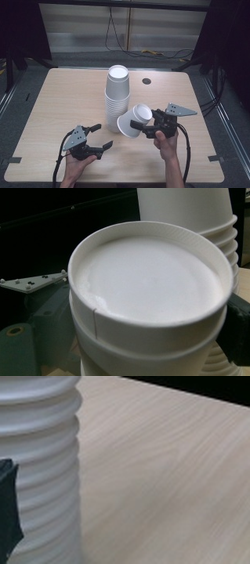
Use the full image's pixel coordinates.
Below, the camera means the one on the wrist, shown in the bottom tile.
the spot at (103, 505) camera distance - 29.9 centimeters
distance from camera to the spot at (26, 398) - 14.2 centimeters
closer to camera (the spot at (159, 444) vs the spot at (167, 515)) - the spot at (167, 515)
distance from camera to the spot at (199, 435) - 43.3 centimeters
